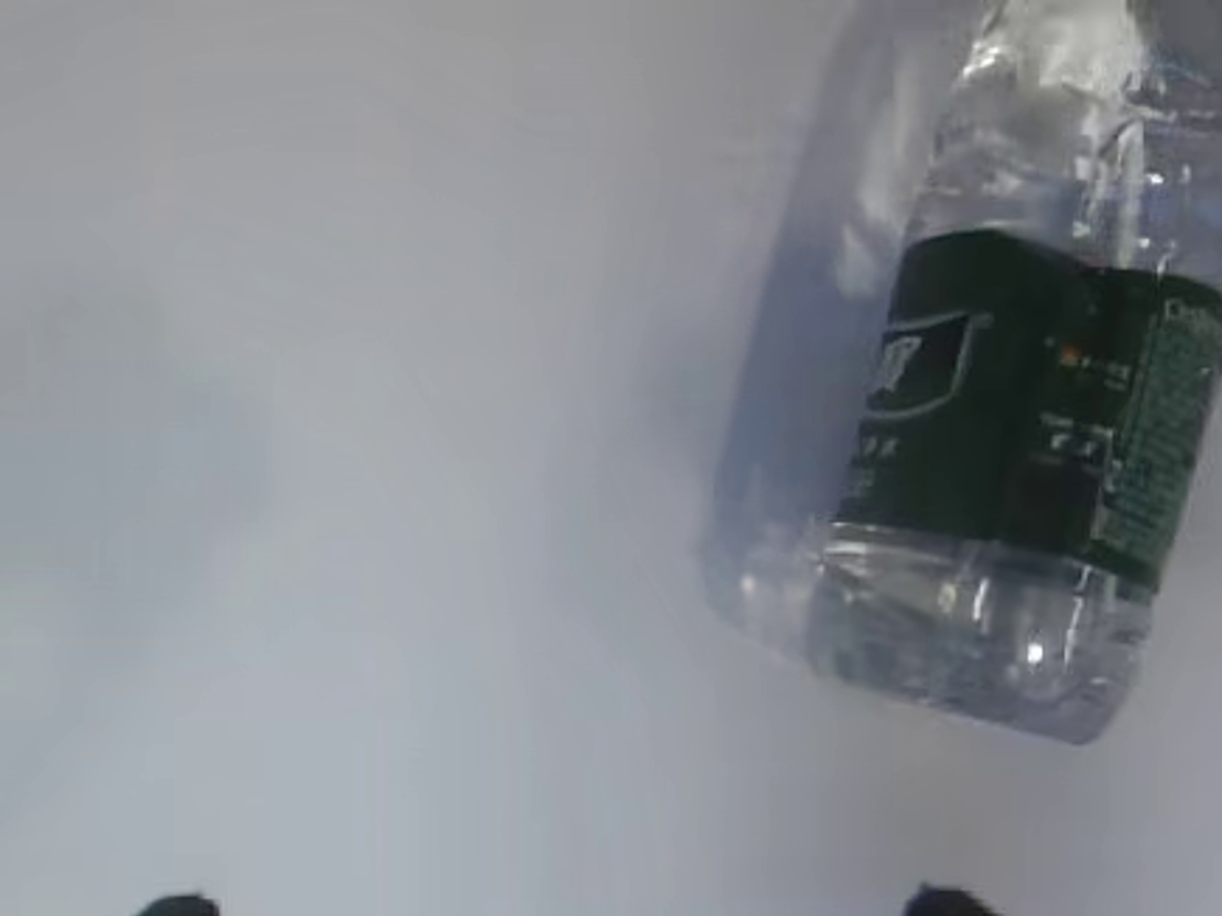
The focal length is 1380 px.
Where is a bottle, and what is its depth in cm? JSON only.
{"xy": [993, 546], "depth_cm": 23.7}
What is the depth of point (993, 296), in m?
0.24
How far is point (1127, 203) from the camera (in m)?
0.24
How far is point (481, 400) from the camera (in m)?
0.29
